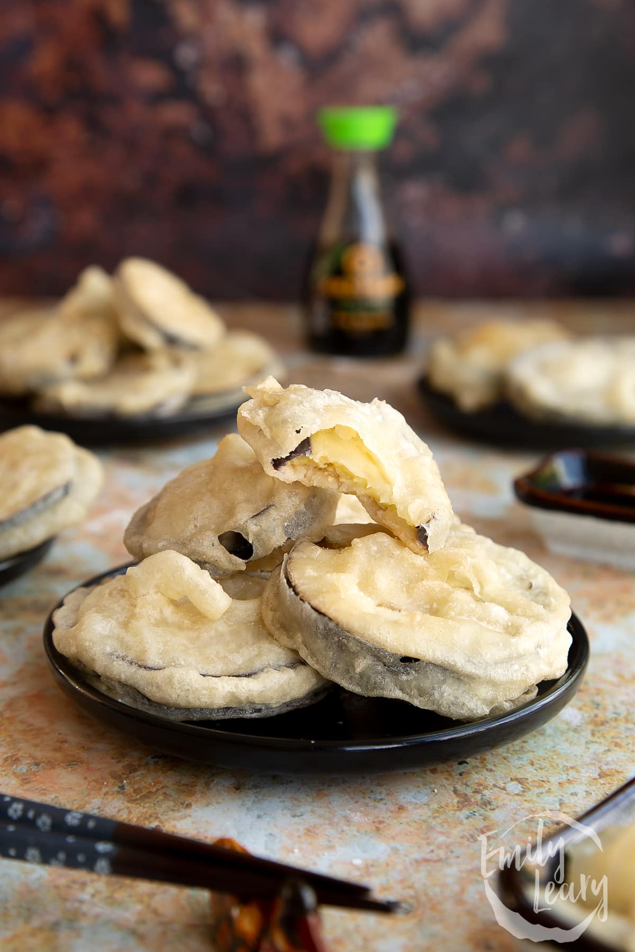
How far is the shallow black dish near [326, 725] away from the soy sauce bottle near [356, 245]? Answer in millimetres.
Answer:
504 mm.
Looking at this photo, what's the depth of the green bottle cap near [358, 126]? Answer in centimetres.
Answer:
88.6 cm.
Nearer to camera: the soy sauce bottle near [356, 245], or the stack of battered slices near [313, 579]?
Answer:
The stack of battered slices.
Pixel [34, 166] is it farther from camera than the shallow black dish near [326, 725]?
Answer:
Yes.
